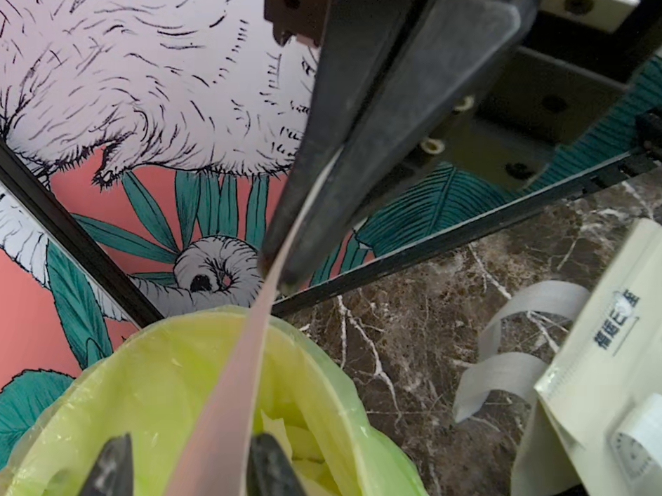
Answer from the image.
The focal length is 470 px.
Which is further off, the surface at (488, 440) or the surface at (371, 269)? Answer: surface at (371, 269)
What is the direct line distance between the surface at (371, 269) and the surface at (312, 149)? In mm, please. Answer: 671
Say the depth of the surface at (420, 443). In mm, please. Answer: 555
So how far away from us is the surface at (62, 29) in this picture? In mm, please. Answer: 486
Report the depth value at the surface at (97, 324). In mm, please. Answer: 679
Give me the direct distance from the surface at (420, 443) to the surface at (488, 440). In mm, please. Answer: 61
